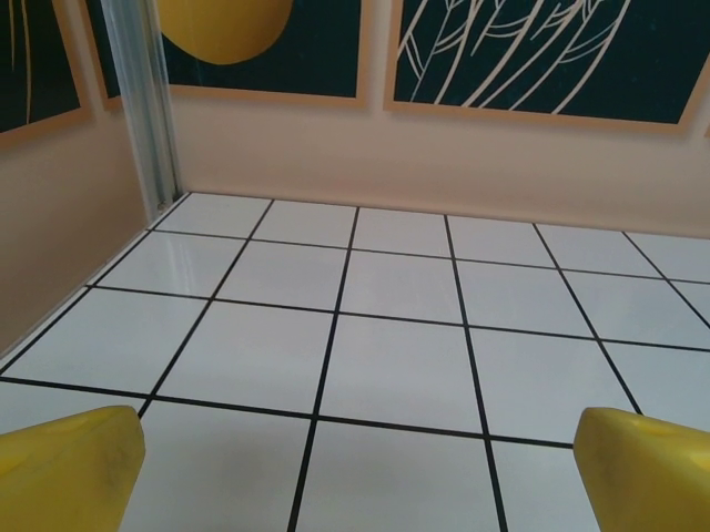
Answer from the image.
1. What's the z-distance of the surface at column 269, row 272 from the camera? Use millimetres. Just the number.
385
2. Give me the range from the camera to the surface at column 225, row 41. Use millimetres. Just the number.
474
3. what is distance of the surface at column 88, row 164 to the camera
Use millimetres. Just the number.
421
